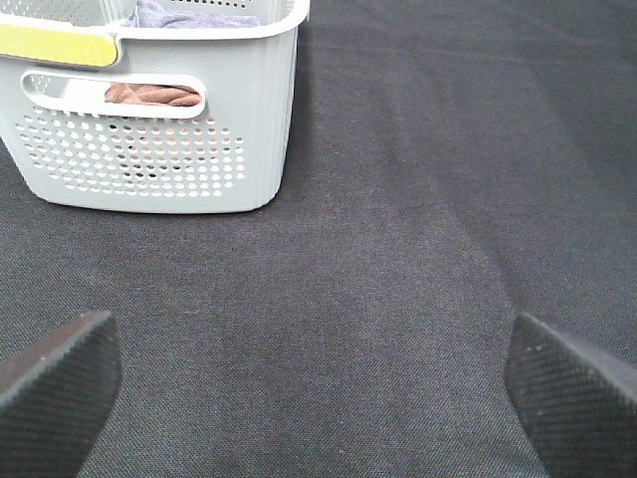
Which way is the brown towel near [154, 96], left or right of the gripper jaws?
left
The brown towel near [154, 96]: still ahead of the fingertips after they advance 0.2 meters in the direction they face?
yes
